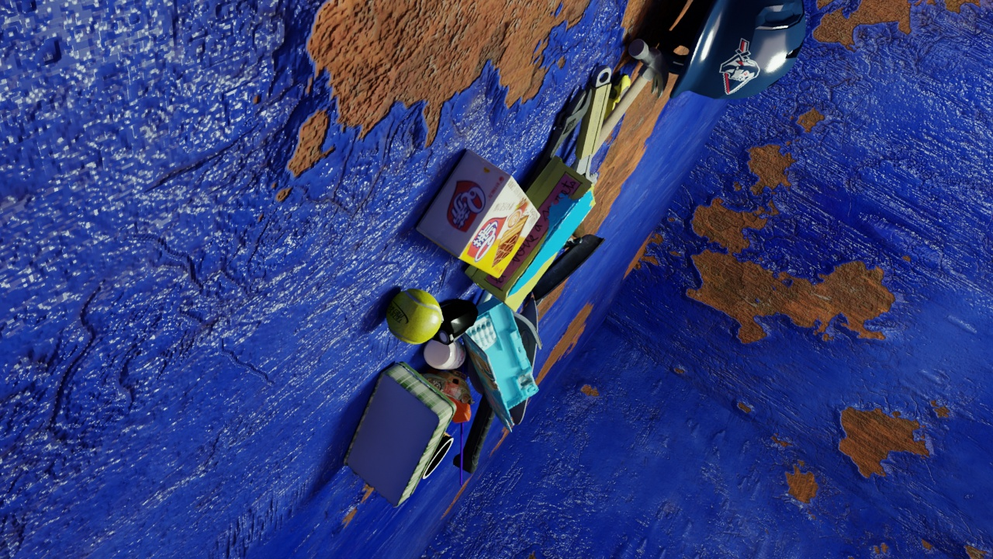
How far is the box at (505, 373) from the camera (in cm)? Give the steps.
Opposite edges: (477, 306), (517, 423)
Physical size across the line of sight ≈ 20.6 cm
Size in the image = √((517 − 477)² + (423 − 306)²) = 124 px
Focal length ≈ 710 px
Distance = focal length × physical size / size in the image = 710 × 20.6 / 124 = 118.0 cm
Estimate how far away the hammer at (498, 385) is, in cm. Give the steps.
Opposite edges: (481, 304), (472, 473)
Physical size across the line of sight ≈ 31.9 cm
Size in the image = √((481 − 472)² + (473 − 304)²) = 169 px
Distance = focal length × physical size / size in the image = 710 × 31.9 / 169 = 134.0 cm
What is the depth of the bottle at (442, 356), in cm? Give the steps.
Opposite edges: (423, 354), (466, 354)
Physical size across the line of sight ≈ 7.0 cm
Size in the image = 466 − 423 = 43 px
Distance = focal length × physical size / size in the image = 710 × 7.0 / 43 = 115.6 cm
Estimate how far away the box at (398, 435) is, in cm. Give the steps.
Opposite edges: (424, 378), (370, 486)
Physical size across the line of sight ≈ 17.6 cm
Size in the image = √((424 − 370)² + (486 − 378)²) = 121 px
Distance = focal length × physical size / size in the image = 710 × 17.6 / 121 = 103.3 cm
